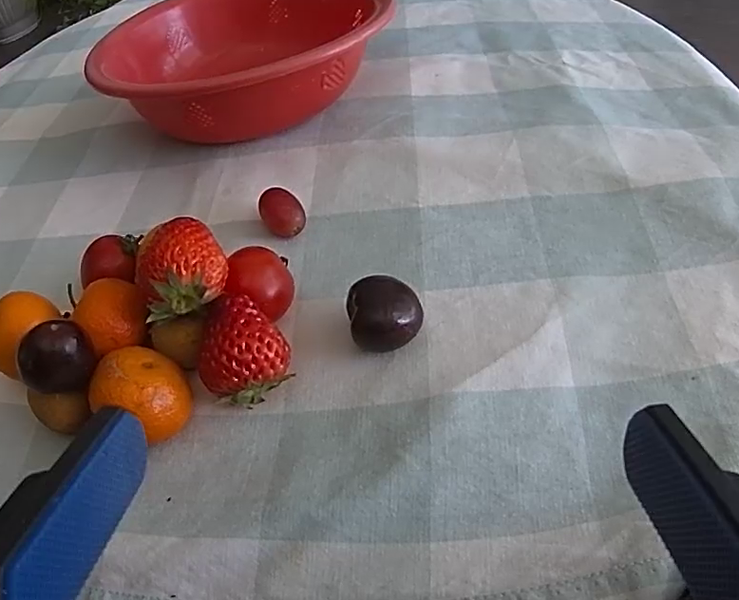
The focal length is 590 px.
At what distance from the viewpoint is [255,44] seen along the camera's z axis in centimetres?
40.2

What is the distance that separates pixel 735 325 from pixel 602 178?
10.4 centimetres

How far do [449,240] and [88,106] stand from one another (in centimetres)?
30.4

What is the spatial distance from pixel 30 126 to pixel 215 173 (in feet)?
0.65

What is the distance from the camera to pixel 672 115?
0.31m

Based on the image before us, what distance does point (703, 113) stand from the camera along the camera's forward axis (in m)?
0.31

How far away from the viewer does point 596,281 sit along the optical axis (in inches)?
9.23

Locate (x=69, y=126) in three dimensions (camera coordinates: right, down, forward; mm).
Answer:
(-221, -122, 373)

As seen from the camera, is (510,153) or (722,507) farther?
(510,153)

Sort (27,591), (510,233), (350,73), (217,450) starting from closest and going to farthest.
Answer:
(27,591) → (217,450) → (510,233) → (350,73)

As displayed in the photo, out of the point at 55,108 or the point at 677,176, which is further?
the point at 55,108

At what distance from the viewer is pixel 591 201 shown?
26.6 cm

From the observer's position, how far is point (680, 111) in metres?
0.31

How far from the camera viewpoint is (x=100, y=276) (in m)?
0.24

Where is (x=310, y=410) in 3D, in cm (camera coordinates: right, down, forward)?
(-2.2, 4.1, 21.2)

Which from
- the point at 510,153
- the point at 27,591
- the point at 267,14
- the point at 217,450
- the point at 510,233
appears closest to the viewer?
the point at 27,591

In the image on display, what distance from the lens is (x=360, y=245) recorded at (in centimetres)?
26.5

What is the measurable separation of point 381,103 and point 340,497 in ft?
0.80

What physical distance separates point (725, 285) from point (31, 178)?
40.4 centimetres

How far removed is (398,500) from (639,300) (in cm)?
13.0

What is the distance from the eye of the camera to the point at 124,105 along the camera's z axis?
381mm

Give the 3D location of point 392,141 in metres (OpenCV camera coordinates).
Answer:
(0.013, -0.086, 0.310)

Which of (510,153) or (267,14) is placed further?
(267,14)
